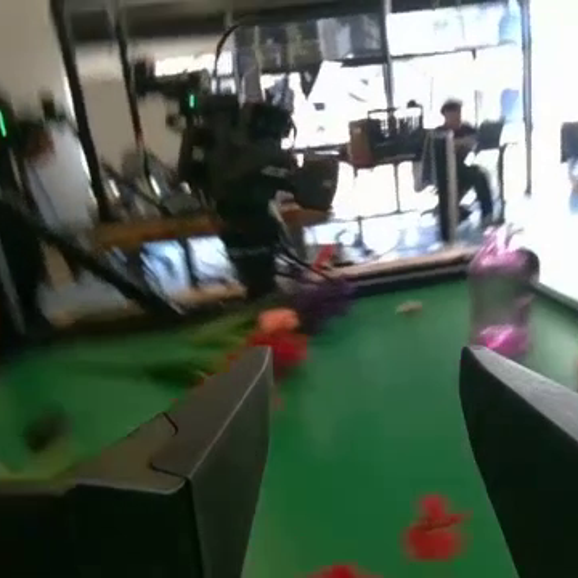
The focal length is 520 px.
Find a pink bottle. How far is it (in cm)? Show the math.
Location: (504, 265)
Edge pixels: (469, 288), (531, 297)
Span in the image = √((531 − 469)² + (297 − 288)²) = 63 px
Real span ≈ 6.3 cm
Depth = focal length × real span / span in the image = 520 × 6.3 / 63 = 52.0 cm
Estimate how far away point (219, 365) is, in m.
0.565
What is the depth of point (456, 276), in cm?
79.5
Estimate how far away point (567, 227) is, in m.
4.085
